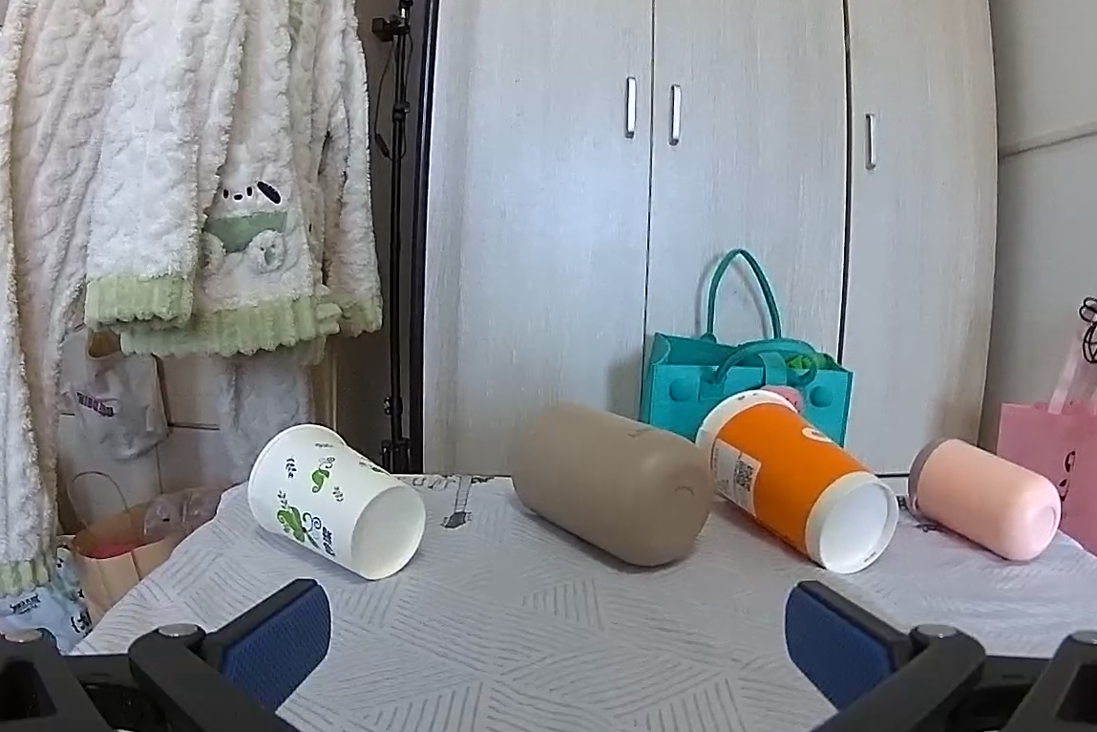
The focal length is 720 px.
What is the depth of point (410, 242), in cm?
125.1
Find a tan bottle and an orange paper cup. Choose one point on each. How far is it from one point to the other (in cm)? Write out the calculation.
Tan bottle: at (628, 487), depth ≈ 37.0 cm
Orange paper cup: at (777, 465), depth ≈ 41.6 cm
Gap across the image ≈ 9.7 cm
Depth gap = 41.6 - 37.0 = 4.6 cm
Straight-line distance = sqrt(gap across the image^2 + depth gap^2) = sqrt(9.7^2 + 4.6^2) = 10.7 cm
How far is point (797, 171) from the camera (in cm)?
108.5
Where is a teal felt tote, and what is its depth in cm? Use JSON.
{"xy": [686, 376], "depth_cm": 93.7}
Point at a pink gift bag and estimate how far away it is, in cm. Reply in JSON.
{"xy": [1079, 444], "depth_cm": 84.8}
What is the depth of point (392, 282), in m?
1.214
